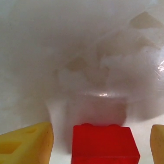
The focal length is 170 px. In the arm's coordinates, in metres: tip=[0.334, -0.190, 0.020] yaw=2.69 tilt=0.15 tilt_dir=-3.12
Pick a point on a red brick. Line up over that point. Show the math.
Red brick: at (104, 151)
Spot straight below the gripper: (102, 132)
Error right in the image ≈ -0.001 m
Error up in the image ≈ 0.000 m
Image right, in the arm's axes = (cos(yaw), sin(yaw)) = (cos(2.69), sin(2.69)) = (-0.900, 0.436)
Image up, in the arm's axes = (-sin(yaw), cos(yaw)) = (-0.436, -0.900)
Move = error right × image right + error up × image up = -0.001 × (-0.900, 0.436) + 0.000 × (-0.436, -0.900) = (0.001, 0.000) m
New position = tip + move = (0.334, -0.190) + (0.001, 0.000) = (0.335, -0.190) m
Length of the move = √(0.001² + 0.000²) = 0.001 m
Already lined up (within 0.02 m)? 0.001 < 0.02, so yes
